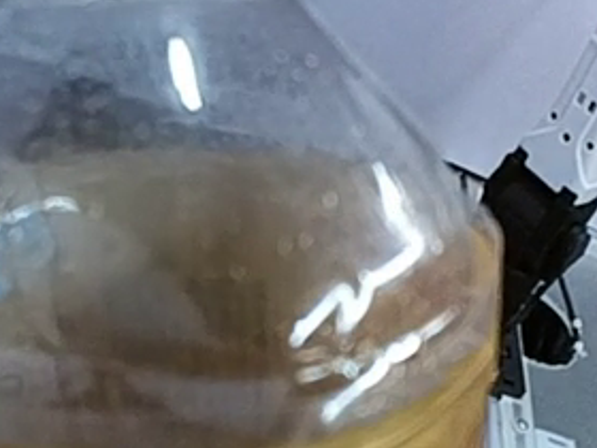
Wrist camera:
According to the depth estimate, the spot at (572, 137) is 476 millimetres from the camera.
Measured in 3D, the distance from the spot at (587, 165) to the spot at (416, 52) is 284 millimetres.
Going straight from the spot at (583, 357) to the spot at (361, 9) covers 392 millimetres.
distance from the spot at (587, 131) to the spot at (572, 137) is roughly 13 millimetres
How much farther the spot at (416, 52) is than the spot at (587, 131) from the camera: 245 millimetres.
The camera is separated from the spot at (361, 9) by 691 millimetres.
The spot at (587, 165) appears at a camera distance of 475 millimetres.
